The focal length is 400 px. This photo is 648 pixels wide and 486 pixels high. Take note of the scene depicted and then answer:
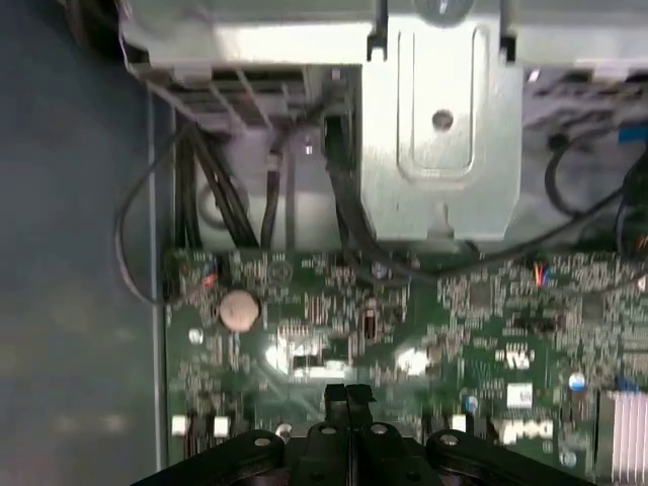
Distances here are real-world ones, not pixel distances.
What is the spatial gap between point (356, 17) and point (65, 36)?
0.319ft

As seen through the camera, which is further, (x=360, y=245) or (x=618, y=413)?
(x=618, y=413)

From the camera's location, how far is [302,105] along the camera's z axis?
168mm

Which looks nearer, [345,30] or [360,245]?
[345,30]

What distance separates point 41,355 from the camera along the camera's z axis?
0.401 ft

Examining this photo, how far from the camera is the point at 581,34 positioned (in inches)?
4.75

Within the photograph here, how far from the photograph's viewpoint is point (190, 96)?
156 millimetres

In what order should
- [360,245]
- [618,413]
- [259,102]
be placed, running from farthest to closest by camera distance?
1. [618,413]
2. [259,102]
3. [360,245]

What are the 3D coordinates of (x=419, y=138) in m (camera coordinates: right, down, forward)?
(0.030, -0.033, 0.121)

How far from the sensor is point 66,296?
0.134m

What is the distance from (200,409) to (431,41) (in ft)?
0.654

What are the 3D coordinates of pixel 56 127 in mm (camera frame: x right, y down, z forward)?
(-85, -39, 128)

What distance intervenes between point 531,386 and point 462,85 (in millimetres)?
165

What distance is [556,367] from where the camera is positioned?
20.8 cm

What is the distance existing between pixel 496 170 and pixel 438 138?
0.020 metres

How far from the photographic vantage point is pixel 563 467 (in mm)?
211

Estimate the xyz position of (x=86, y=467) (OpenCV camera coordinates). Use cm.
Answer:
(-8.7, 8.1, 14.7)

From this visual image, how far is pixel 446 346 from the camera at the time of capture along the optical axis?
0.683 ft

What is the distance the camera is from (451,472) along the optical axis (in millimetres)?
104

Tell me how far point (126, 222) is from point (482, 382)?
7.52 inches

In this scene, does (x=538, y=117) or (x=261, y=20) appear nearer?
(x=261, y=20)

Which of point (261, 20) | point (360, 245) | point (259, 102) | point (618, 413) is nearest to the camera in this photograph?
point (261, 20)

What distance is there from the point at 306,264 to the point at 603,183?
16.7 cm
